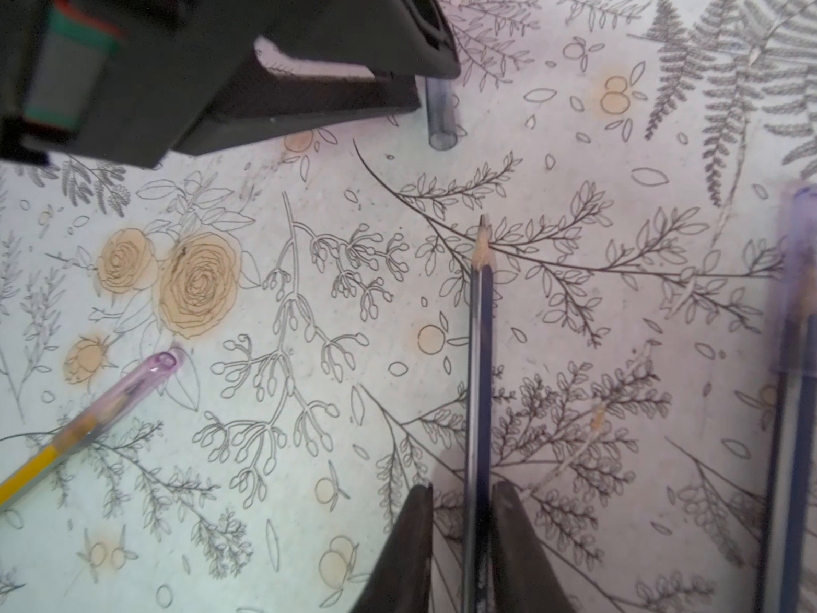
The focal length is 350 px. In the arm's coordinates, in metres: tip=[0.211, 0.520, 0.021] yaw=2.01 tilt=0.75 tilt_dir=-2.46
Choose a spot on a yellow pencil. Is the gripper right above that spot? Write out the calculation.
Yellow pencil: pixel (136, 386)
Going straight down, the gripper lands at: (463, 506)
Offset right in the picture ≈ -0.115 m
Offset up in the picture ≈ 0.030 m
Picture right, in the arm's axes = (cos(yaw), sin(yaw)) = (cos(2.01), sin(2.01)) = (-0.425, 0.905)
Picture up, in the arm's axes = (-sin(yaw), cos(yaw)) = (-0.905, -0.425)
Move = offset right * picture right + offset up * picture up = -0.115 * (-0.425, 0.905) + 0.030 * (-0.905, -0.425) = (0.022, -0.117) m
Goal = tip + move = (0.211, 0.520) + (0.022, -0.117) = (0.233, 0.403) m
Distance to move = sqrt(0.022^2 + (-0.117)^2) = 0.119 m
Lined up (within 0.02 m)? 0.119 >= 0.02, so no
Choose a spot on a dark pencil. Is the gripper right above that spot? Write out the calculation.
Dark pencil: pixel (480, 321)
Going straight down, the gripper lands at: (463, 506)
Offset right in the picture ≈ 0.006 m
Offset up in the picture ≈ 0.048 m
Picture right, in the arm's axes = (cos(yaw), sin(yaw)) = (cos(2.01), sin(2.01)) = (-0.425, 0.905)
Picture up, in the arm's axes = (-sin(yaw), cos(yaw)) = (-0.905, -0.425)
Move = offset right * picture right + offset up * picture up = 0.006 * (-0.425, 0.905) + 0.048 * (-0.905, -0.425) = (-0.046, -0.015) m
Goal = tip + move = (0.211, 0.520) + (-0.046, -0.015) = (0.165, 0.505) m
Distance to move = sqrt((-0.046)^2 + (-0.015)^2) = 0.048 m
Lined up (within 0.02 m)? 0.048 >= 0.02, so no
